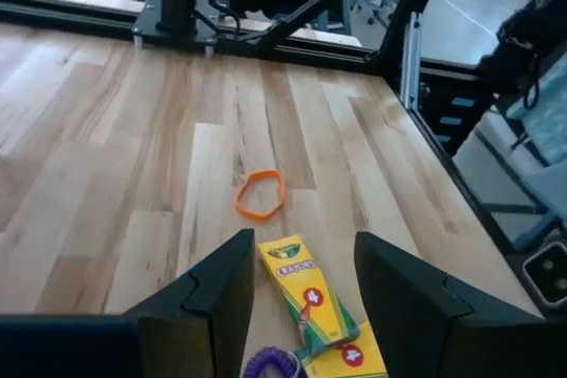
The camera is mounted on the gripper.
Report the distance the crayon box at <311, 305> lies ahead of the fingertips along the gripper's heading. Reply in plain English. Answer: The crayon box at <311, 305> lies ahead of the gripper tips, along the gripper axis, by 10.3 centimeters.
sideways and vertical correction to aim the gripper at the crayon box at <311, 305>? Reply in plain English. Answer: Pointing the fingers straight at the crayon box at <311, 305> calls for a shift of 1.6 centimeters right and 10.3 centimeters down.
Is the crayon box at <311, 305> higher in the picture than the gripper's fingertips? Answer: No.
